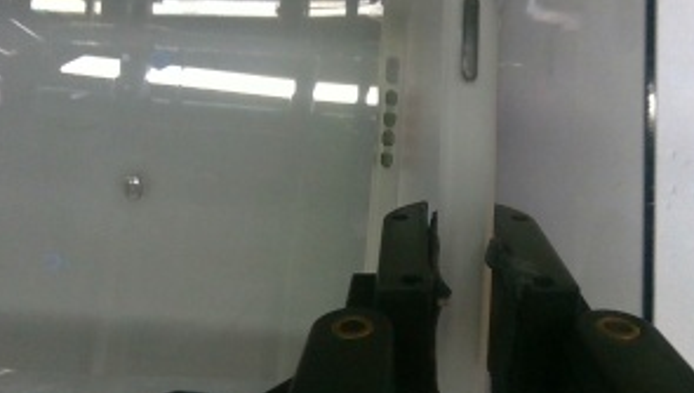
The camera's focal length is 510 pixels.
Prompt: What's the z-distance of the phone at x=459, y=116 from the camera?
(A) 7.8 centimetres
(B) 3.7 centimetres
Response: (A) 7.8 centimetres

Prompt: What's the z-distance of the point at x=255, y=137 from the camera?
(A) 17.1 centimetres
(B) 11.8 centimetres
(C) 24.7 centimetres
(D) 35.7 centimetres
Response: (A) 17.1 centimetres

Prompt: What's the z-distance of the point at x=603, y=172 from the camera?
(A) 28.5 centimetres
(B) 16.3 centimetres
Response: (B) 16.3 centimetres

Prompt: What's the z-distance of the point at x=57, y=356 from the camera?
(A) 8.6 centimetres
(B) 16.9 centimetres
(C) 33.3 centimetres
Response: (B) 16.9 centimetres

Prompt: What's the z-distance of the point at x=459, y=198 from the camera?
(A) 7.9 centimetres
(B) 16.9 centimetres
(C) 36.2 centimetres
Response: (A) 7.9 centimetres

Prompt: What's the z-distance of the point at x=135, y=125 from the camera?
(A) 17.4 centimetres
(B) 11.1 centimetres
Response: (A) 17.4 centimetres

